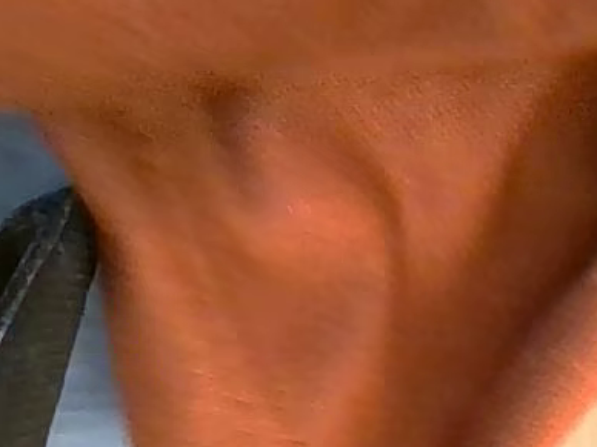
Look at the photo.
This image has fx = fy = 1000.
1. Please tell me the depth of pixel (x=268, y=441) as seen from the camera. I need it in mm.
139 millimetres
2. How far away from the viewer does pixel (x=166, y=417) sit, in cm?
13.4 centimetres
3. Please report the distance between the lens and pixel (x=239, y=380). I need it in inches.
5.4 inches
